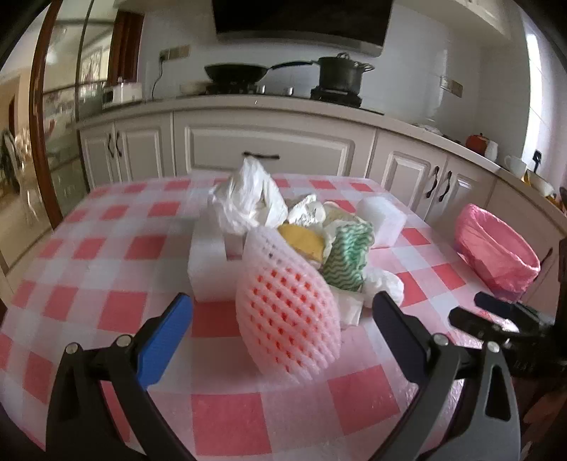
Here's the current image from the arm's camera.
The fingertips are 8.4 centimetres off the tabletop.
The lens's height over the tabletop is 18.6 centimetres.
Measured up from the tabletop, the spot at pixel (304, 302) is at 7.7 centimetres.
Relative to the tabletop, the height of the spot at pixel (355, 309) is 2.8 centimetres.
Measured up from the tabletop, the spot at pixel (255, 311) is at 6.8 centimetres.
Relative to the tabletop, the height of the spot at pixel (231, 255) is 4.8 centimetres.
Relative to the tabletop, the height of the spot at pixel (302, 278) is 8.3 centimetres.
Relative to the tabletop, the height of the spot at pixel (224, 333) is 0.0 centimetres.
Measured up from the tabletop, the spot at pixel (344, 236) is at 7.3 centimetres.
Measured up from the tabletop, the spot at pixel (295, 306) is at 7.5 centimetres.
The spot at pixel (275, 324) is 6.8 centimetres above the tabletop.
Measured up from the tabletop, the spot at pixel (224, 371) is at 0.0 centimetres.
